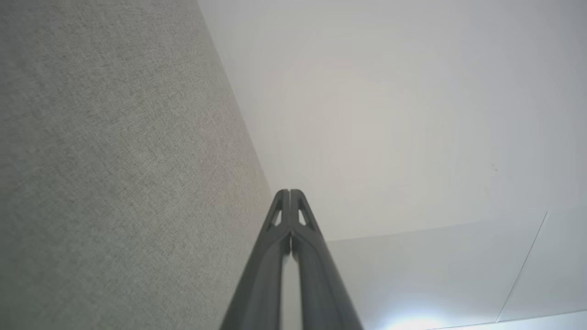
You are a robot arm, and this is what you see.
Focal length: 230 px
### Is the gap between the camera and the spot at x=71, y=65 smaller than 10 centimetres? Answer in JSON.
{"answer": false}

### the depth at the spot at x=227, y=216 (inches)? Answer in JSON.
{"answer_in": 10.8}

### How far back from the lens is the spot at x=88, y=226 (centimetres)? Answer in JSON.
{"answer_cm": 13.1}

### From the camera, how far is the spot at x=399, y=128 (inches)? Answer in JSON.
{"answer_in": 22.0}

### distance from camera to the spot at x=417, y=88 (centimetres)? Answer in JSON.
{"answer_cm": 50.3}

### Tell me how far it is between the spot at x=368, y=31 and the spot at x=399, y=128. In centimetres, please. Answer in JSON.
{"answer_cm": 23.8}

